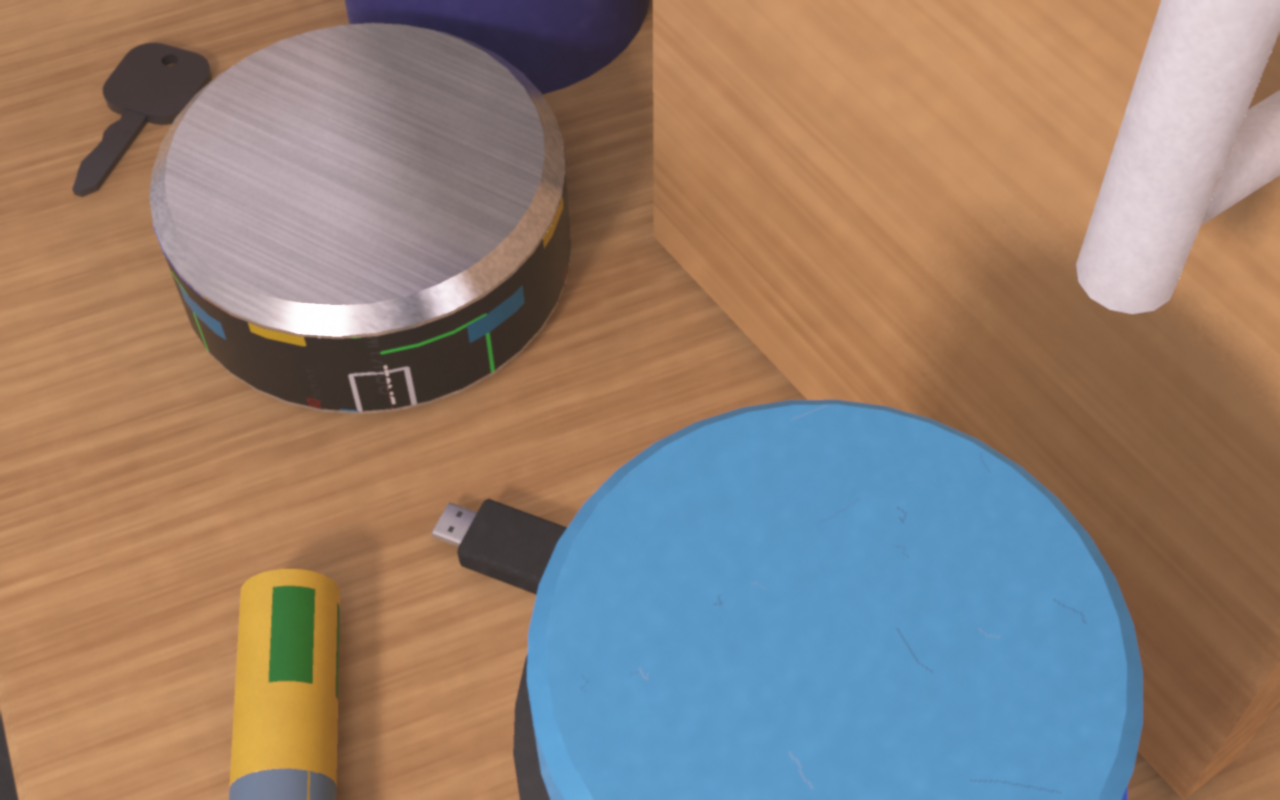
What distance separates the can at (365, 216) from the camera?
33.6 cm
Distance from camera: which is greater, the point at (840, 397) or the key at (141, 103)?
the key at (141, 103)
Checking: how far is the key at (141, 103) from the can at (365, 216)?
9.4 cm
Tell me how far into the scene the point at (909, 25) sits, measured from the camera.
25.2 cm
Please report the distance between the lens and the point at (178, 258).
33.4 cm
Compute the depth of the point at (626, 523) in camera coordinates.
17.2 cm
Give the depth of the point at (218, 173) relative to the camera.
34.3 cm
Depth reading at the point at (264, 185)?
34.1 cm
